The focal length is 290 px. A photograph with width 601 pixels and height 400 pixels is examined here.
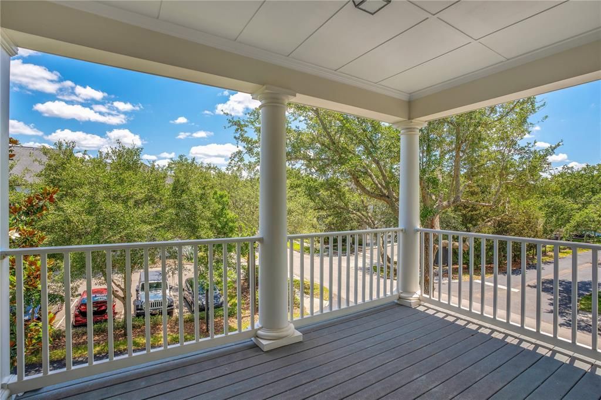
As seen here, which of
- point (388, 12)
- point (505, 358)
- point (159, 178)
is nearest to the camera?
point (388, 12)

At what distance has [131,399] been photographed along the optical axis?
1775 millimetres

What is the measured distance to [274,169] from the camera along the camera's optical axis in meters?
2.49

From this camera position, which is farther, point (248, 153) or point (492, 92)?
point (248, 153)

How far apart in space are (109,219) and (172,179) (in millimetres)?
1963

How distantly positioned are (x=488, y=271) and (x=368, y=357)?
38.9 ft

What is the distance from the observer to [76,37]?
1.76 metres

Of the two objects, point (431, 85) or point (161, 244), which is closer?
point (161, 244)

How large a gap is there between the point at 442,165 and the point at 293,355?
20.5 feet

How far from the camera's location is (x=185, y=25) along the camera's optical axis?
2.01 meters

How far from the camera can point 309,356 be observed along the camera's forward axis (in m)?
2.31

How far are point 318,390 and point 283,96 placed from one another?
2253mm

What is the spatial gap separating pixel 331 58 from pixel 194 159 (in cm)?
759

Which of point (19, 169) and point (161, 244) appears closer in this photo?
point (161, 244)

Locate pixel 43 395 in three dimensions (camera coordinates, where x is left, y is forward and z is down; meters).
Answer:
(1.60, 1.78, 1.22)

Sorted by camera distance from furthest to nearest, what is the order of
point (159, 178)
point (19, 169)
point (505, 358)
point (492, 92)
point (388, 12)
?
1. point (159, 178)
2. point (19, 169)
3. point (492, 92)
4. point (505, 358)
5. point (388, 12)

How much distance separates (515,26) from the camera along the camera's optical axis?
2014mm

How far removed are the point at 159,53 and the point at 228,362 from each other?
2.33m

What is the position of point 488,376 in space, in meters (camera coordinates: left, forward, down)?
(-1.34, 2.04, 1.26)

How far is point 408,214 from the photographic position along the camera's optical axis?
357cm

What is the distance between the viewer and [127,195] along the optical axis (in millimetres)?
7359

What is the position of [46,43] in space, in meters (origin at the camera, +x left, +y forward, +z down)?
(1.56, 1.76, -0.96)

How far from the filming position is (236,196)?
9.20m
